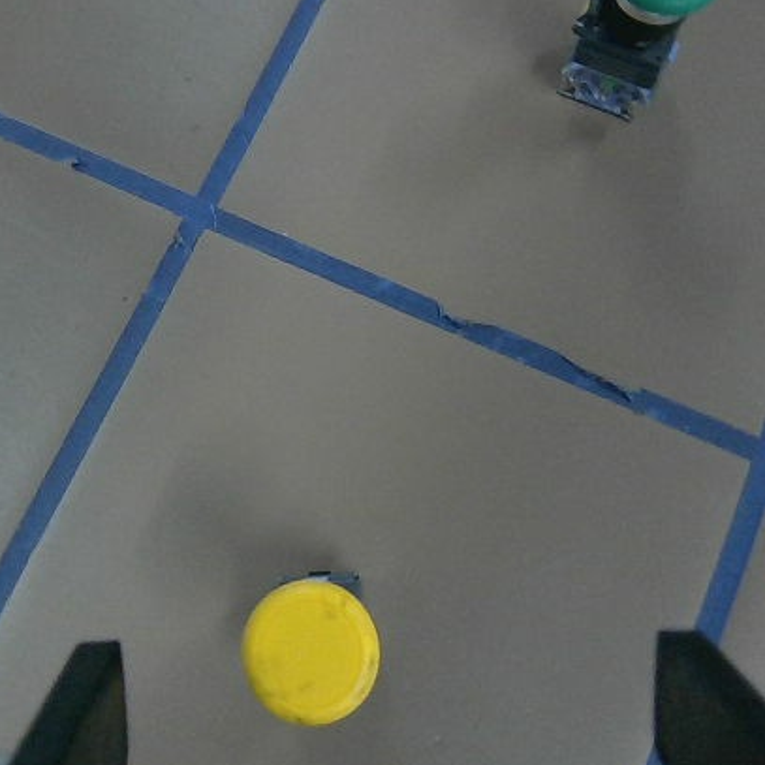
Prompt: quick check: the yellow button left or right of the tool tip
A: right
B: left
Response: B

Prompt: How far should the end effector advance along its axis to be level with the yellow button?
A: 1.5 in
B: 3.1 in
Response: B

